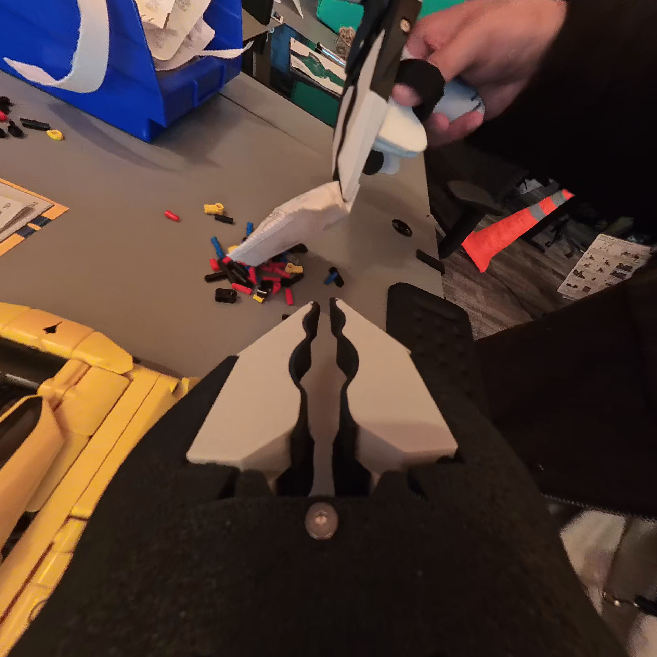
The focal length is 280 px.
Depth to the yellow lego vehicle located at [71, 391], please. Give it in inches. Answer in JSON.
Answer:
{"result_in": 4.2}
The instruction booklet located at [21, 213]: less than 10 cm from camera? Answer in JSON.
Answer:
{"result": false}
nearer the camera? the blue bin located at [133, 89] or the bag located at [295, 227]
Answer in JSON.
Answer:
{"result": "bag"}
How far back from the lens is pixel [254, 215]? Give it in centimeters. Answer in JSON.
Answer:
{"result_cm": 27.5}
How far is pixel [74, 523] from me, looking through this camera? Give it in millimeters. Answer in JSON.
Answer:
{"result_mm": 91}
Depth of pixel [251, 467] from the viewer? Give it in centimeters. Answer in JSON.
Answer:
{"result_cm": 6.3}
